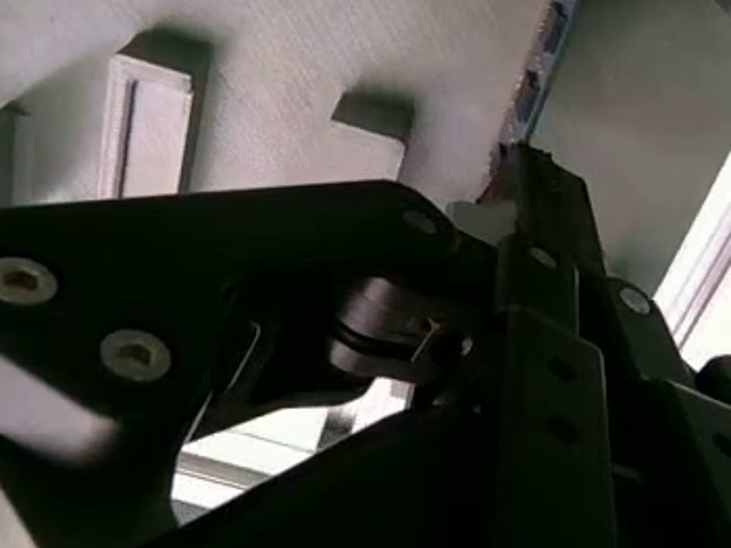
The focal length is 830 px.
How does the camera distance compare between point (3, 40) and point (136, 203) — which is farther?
point (3, 40)

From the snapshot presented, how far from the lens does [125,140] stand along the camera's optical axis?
0.192 metres

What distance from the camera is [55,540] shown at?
0.073m

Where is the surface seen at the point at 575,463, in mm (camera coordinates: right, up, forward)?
(21, -19, 81)

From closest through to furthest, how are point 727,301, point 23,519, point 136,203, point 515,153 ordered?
point 23,519 < point 136,203 < point 515,153 < point 727,301

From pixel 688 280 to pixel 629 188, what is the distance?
0.112ft

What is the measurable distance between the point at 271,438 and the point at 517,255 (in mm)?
156

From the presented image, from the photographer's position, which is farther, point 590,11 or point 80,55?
point 80,55

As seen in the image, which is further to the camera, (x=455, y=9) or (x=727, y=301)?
(x=727, y=301)

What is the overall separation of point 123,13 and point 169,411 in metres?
0.136

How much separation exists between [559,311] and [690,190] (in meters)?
0.097

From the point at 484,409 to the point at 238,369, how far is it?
0.032 meters

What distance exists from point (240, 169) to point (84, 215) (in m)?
0.112

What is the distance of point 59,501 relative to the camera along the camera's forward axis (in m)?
0.076

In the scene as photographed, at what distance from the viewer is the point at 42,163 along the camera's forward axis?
0.211 m

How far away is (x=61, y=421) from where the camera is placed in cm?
7.5

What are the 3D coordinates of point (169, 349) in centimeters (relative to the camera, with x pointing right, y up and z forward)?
(-1.8, -0.7, 8.2)

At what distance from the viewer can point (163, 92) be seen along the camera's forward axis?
18.5 cm

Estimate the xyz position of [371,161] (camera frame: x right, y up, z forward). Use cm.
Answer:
(0.2, 2.5, 18.5)

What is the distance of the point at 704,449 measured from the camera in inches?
3.55

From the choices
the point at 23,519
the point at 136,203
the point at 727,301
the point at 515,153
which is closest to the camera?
the point at 23,519

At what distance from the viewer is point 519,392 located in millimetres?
88

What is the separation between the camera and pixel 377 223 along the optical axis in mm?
114
